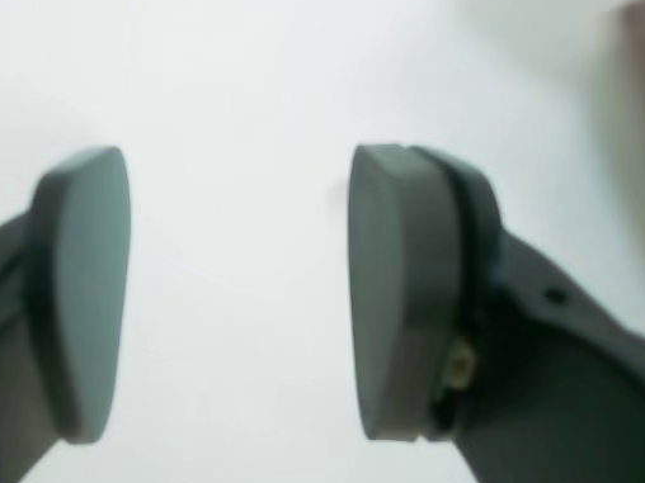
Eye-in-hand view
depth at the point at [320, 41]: 22 cm
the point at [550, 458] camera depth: 8 cm
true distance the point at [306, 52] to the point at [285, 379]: 10 cm
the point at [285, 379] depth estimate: 22 cm
